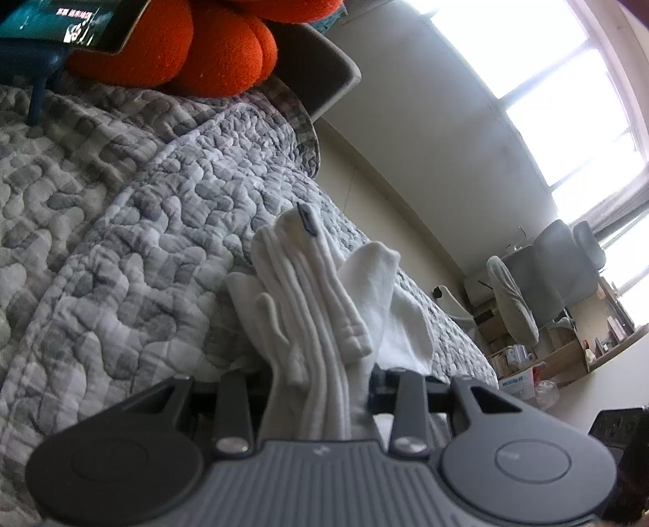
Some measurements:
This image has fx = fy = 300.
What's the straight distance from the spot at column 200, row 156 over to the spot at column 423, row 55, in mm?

1931 millimetres.

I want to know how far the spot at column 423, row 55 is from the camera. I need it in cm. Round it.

139 centimetres.

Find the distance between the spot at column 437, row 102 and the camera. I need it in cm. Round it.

157 centimetres.

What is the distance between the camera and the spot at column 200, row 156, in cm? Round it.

19 centimetres.

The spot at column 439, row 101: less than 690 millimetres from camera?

No.

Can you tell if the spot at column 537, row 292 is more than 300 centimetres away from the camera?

No.

